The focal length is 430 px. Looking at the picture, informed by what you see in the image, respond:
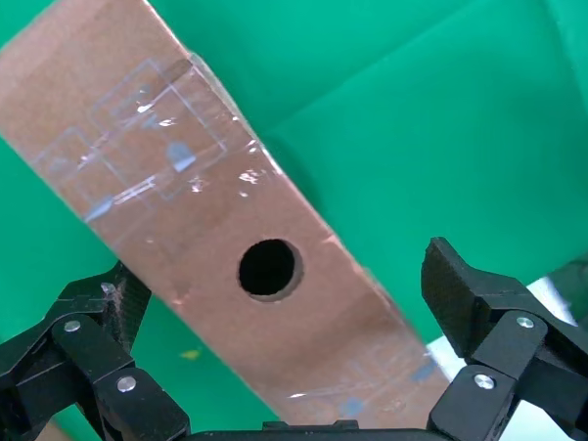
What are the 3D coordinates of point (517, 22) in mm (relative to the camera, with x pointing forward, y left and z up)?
(370, -183, 163)

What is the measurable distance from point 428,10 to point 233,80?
16.5 cm

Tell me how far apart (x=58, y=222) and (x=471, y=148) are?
1.192 ft

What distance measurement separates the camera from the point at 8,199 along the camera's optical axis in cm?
31.8

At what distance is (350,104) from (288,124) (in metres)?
0.055

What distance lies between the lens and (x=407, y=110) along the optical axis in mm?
374

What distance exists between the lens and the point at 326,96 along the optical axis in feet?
1.164

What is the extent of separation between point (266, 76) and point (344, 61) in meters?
0.065

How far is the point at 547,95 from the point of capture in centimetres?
39.7

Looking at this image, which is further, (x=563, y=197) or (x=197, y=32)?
(x=563, y=197)

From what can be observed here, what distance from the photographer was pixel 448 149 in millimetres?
394

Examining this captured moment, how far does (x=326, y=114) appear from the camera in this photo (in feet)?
1.179

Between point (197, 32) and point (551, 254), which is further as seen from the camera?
point (551, 254)

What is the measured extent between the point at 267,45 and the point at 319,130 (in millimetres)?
80

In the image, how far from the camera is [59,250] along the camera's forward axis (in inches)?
13.36

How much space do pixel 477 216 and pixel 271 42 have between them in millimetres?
251

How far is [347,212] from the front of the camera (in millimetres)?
392

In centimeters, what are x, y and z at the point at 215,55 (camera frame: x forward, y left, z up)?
(32.4, 6.1, 12.7)

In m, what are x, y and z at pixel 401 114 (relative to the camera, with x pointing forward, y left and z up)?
(0.374, -0.091, 0.090)

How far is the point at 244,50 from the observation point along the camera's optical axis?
328 mm
